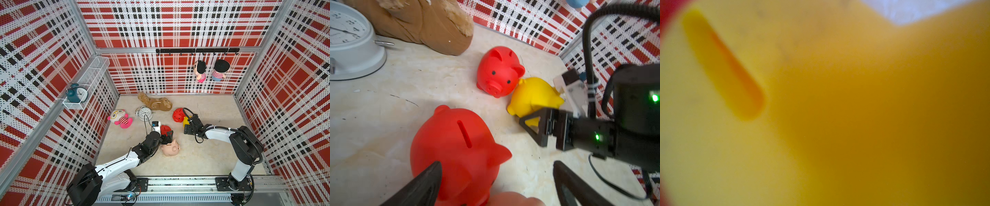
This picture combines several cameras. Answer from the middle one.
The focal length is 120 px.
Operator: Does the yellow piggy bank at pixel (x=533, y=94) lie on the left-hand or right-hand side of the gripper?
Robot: With the gripper as reference, the yellow piggy bank at pixel (x=533, y=94) sits to the right.
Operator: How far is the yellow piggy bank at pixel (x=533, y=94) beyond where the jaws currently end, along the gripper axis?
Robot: Counting only the direction the gripper points, the yellow piggy bank at pixel (x=533, y=94) is ahead of the jaw tips by 0.180 m.
